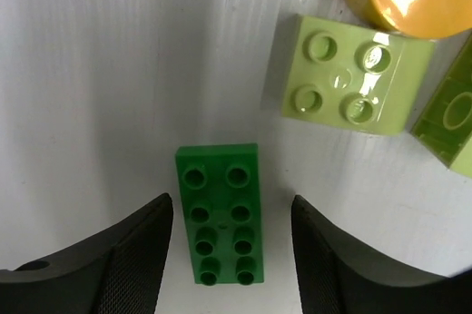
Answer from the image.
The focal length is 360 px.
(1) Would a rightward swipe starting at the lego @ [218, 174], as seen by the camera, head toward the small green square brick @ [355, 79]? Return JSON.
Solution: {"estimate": "yes"}
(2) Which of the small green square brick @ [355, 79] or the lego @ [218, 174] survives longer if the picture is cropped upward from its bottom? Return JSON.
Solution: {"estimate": "the small green square brick"}
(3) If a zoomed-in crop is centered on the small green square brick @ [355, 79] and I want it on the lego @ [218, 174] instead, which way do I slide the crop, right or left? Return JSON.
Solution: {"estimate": "left"}
